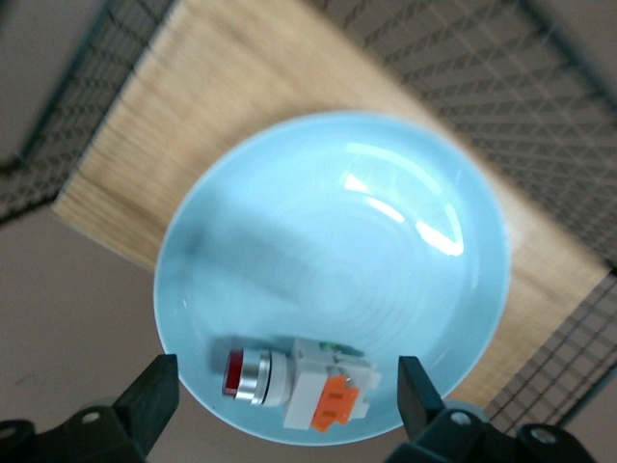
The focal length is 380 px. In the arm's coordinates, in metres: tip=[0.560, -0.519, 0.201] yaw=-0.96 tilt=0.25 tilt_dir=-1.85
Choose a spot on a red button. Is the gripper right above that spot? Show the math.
Red button: pixel (294, 381)
Spot straight below the gripper: (278, 319)
Error right in the image ≈ 0.005 m
Error up in the image ≈ -0.027 m
Image right, in the arm's axes = (cos(yaw), sin(yaw)) = (cos(-0.96), sin(-0.96)) = (0.574, -0.819)
Image up, in the arm's axes = (-sin(yaw), cos(yaw)) = (0.819, 0.574)
Move = error right × image right + error up × image up = 0.005 × (0.574, -0.819) + (-0.027) × (0.819, 0.574) = (-0.019, -0.020) m
Goal = tip + move = (0.560, -0.519) + (-0.019, -0.020) = (0.541, -0.539) m
Length of the move = √((-0.019)² + (-0.020)²) = 0.028 m
Lined up (within 0.02 m)? 0.028 ≥ 0.02, so no
